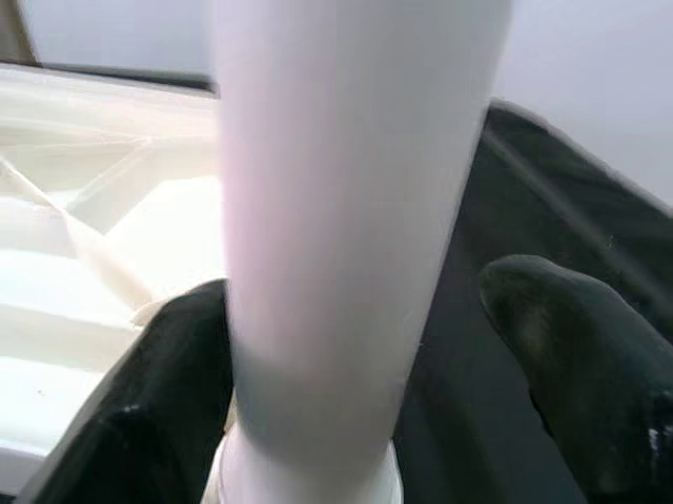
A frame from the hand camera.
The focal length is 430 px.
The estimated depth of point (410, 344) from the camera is 3.3 inches.
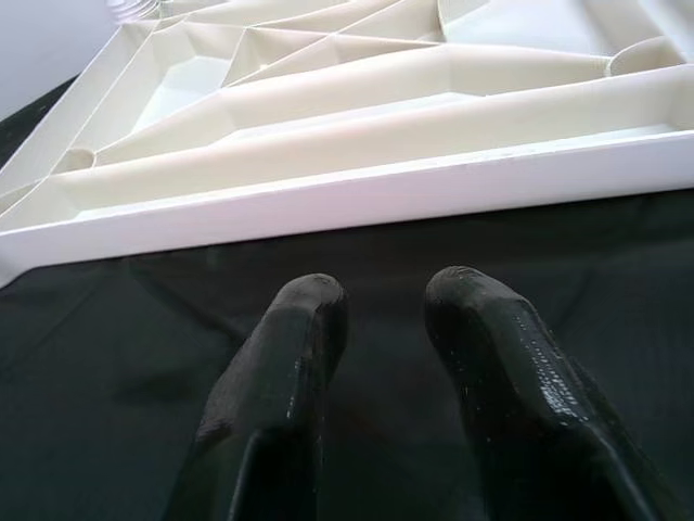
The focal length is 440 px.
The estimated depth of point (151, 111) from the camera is 11.2 inches.
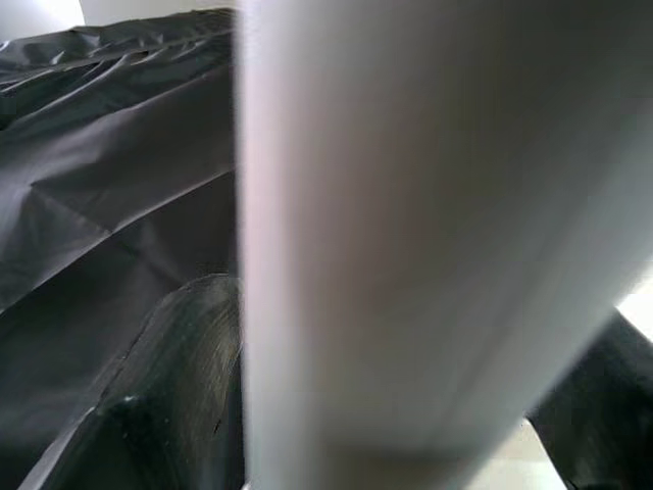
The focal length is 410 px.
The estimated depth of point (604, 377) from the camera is 2.8 inches.
